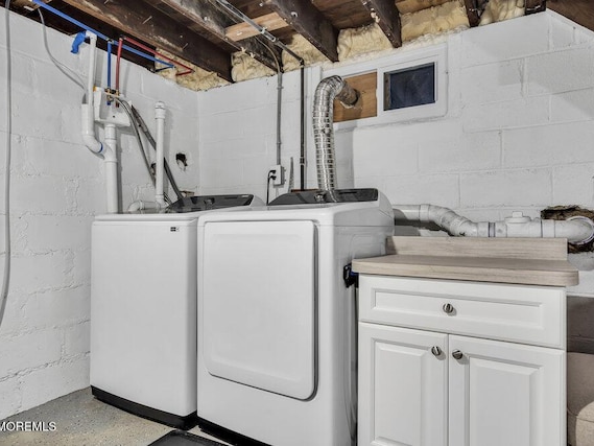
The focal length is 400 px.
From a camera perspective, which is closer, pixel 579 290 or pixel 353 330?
pixel 353 330

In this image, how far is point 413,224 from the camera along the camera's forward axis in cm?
226

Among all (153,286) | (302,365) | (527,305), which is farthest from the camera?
(153,286)

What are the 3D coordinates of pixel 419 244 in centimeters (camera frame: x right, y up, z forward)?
(59, -11, 198)

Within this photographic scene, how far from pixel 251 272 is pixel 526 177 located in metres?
1.46

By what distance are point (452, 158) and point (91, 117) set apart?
2.01 metres

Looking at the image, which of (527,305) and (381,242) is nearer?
(527,305)

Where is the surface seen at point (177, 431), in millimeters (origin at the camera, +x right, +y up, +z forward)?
(-537, -941, 1803)

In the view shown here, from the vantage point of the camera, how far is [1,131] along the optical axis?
1894 millimetres

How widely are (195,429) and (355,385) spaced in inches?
31.3

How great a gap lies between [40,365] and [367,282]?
5.65 ft

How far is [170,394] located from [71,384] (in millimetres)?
743

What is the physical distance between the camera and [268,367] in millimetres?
1586

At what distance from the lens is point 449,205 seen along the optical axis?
7.29ft

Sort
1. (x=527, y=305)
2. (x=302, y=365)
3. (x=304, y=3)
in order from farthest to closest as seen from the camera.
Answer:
(x=304, y=3) > (x=302, y=365) > (x=527, y=305)

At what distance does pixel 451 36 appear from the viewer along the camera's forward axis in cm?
224

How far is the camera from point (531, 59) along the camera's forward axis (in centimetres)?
205

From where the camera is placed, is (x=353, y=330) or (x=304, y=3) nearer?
(x=353, y=330)

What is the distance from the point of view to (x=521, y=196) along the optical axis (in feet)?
6.75

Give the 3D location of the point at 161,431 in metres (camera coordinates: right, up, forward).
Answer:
(-0.61, -0.94, 1.81)

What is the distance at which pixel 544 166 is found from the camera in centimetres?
201

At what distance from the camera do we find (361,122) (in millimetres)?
2505

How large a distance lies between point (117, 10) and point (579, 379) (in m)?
2.70
